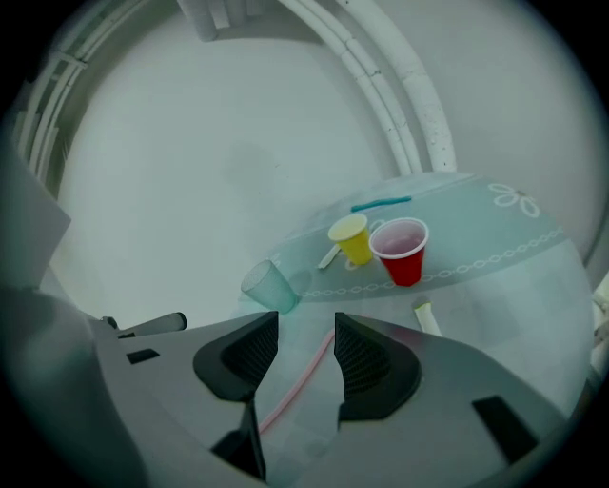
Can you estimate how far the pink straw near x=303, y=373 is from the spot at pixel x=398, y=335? 6.7 in
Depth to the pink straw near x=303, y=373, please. 6.4 in
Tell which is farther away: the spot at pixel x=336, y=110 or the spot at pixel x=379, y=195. the spot at pixel x=336, y=110
